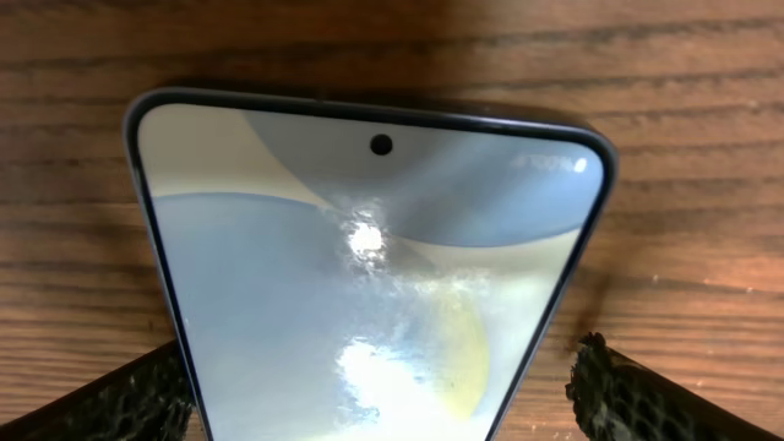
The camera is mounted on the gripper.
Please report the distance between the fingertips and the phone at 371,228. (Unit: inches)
roughly 1.5 inches

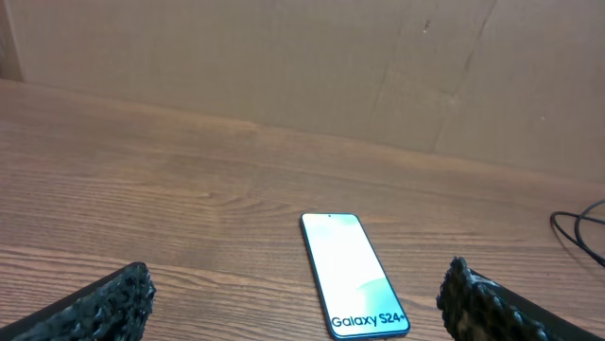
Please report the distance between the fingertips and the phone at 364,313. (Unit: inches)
roughly 8.4 inches

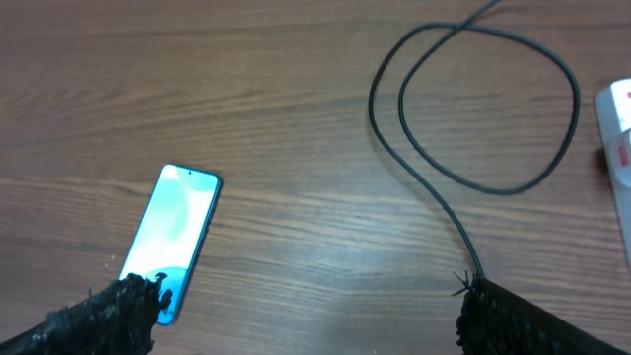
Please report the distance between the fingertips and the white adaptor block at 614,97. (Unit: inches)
roughly 13.9 inches

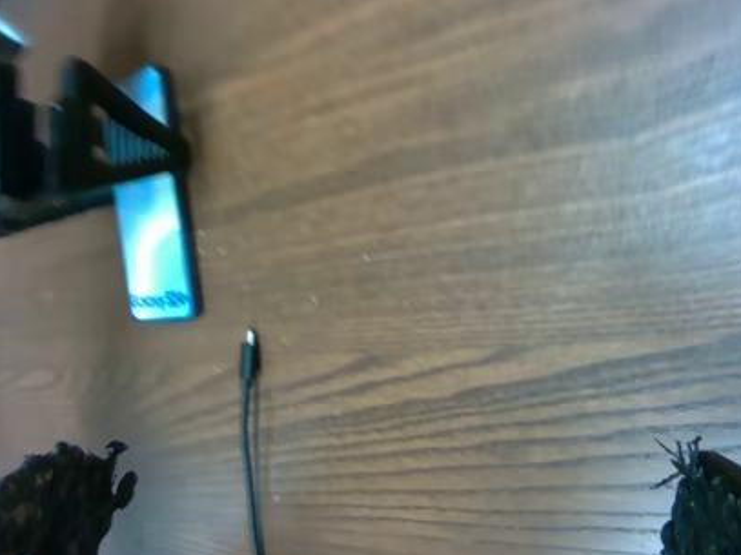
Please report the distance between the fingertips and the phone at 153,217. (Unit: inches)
roughly 13.0 inches

